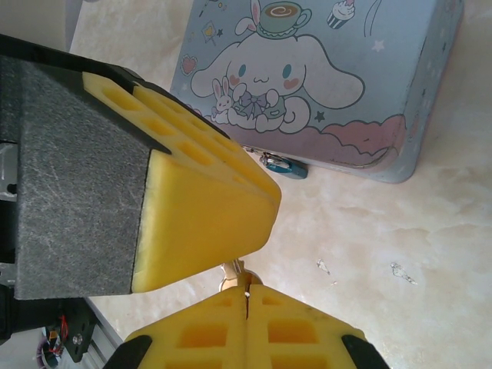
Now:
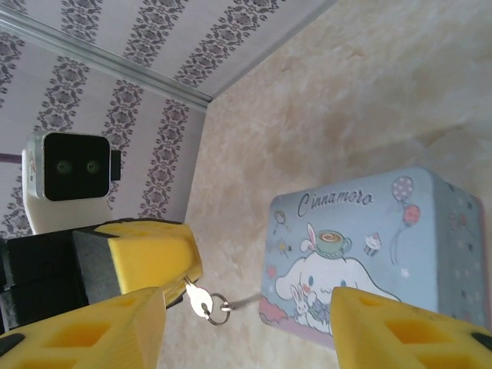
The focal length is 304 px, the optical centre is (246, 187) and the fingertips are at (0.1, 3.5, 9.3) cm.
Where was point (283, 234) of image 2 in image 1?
[213, 15]
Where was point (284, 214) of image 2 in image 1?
out of view
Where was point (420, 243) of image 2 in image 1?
[414, 4]
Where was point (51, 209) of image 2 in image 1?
out of view
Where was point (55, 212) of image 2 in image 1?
out of view
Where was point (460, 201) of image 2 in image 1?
out of view
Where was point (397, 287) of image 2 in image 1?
[362, 65]
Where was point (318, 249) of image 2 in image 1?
[261, 29]
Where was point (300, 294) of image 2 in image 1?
[225, 88]
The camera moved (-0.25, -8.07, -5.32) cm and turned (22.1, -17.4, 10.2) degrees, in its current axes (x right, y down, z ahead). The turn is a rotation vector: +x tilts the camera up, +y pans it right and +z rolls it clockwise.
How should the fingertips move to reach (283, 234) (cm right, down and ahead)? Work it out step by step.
In image 1: (213, 15)
Lens distortion: small
Corrected for the turn = (213, 15) rotated by (-22.1, 17.4, -10.2) degrees = (288, 147)
Disparity in y = 147 - 234 = -87 px
Pixels from centre = 147 - 187 = -40 px
Depth = (focal length * move down - pixels from centre * move ahead) / disparity = (304 * (-8.07) - (-40) * (-5.32)) / (-87) = (-2453.28 - 212.8) / (-87) = -2666.08 / (-87) = 30.6 cm
Right of the camera = (x - centre x) * depth / focal length = (283 - 246) * 30.6 / 304 = 3.7 cm
Down from the camera = (y - centre y) * depth / focal length = (234 - 187) * 30.6 / 304 = 4.7 cm
From the fingertips = (right, down, depth) - fingertips = (3.7, 4.7, 30.6) - (0.1, 3.5, 9.3) = (3.6, 1.2, 21.3) cm
Between the fingers? no
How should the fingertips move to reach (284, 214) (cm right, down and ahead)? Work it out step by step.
In image 1: out of view, so can't triangulate
Estimated depth ≈ 30.8 cm
Right of the camera = (x - centre x) * depth / focal length = (284 - 246) * 30.8 / 304 = 3.9 cm
Down from the camera = (y - centre y) * depth / focal length = (214 - 187) * 30.8 / 304 = 2.7 cm
From the fingertips = (right, down, depth) - fingertips = (3.9, 2.7, 30.8) - (0.1, 3.5, 9.3) = (3.8, -0.8, 21.5) cm
Between the fingers? no
